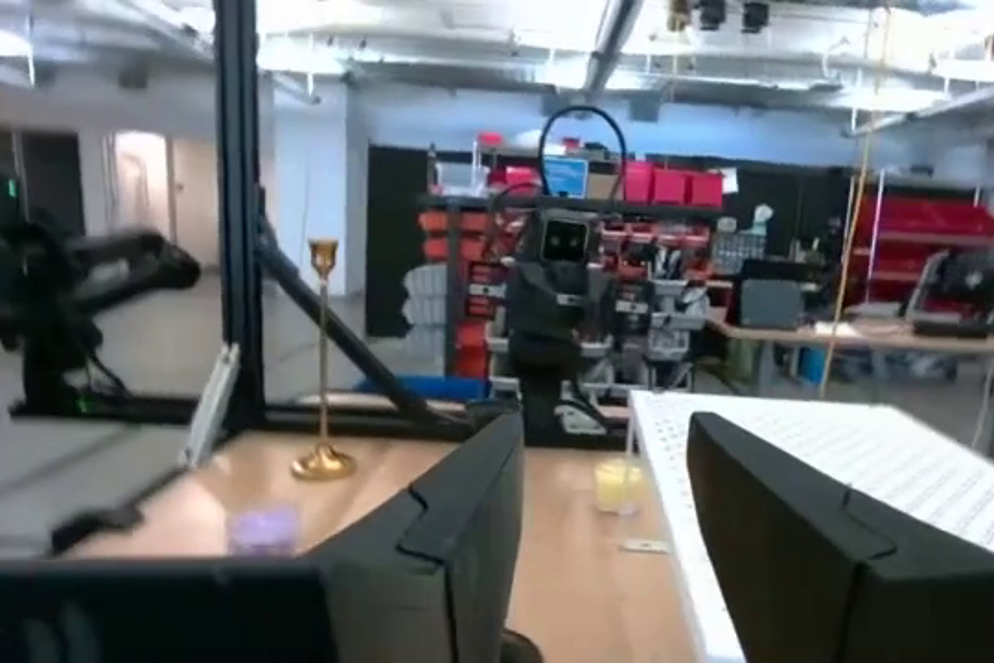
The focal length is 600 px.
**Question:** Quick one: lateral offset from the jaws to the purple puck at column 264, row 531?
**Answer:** 0.223 m left or so.

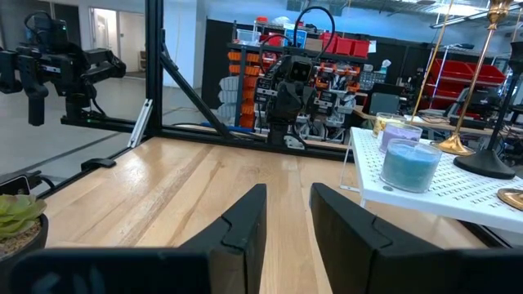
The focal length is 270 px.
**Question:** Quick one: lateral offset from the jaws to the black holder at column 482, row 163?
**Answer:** 0.286 m right or so.

